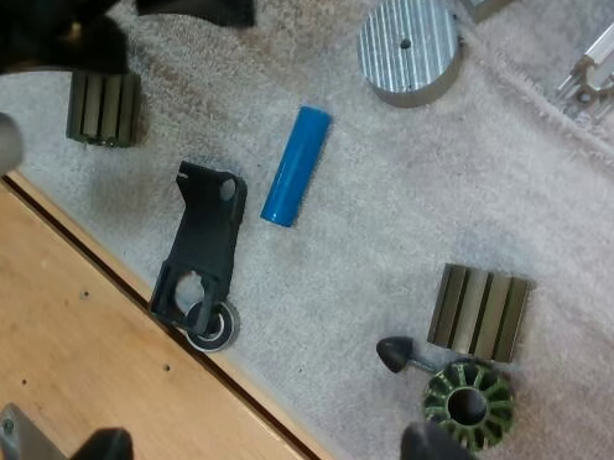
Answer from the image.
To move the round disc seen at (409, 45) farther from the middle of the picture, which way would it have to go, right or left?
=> right
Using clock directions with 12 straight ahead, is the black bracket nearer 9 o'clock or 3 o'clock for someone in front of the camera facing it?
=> 3 o'clock
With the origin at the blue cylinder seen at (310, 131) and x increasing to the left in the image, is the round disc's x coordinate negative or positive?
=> negative
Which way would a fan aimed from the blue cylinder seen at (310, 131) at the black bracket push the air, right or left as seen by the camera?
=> left
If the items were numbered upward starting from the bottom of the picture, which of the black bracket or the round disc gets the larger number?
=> the round disc
